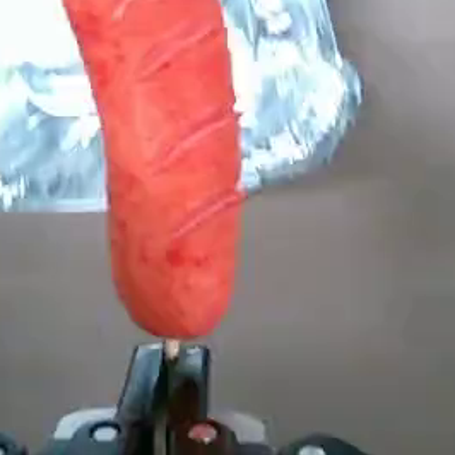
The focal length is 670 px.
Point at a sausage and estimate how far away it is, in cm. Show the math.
Location: (154, 88)
Edges: (95, 102), (231, 73)
Span in the image = sqrt((231 - 95)^2 + (102 - 73)^2) = 139 px
Real span ≈ 2.4 cm
Depth = focal length * real span / span in the image = 670 * 2.4 / 139 = 11.6 cm
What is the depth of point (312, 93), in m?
0.231
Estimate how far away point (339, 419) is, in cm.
29.3
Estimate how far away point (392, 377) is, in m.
0.284
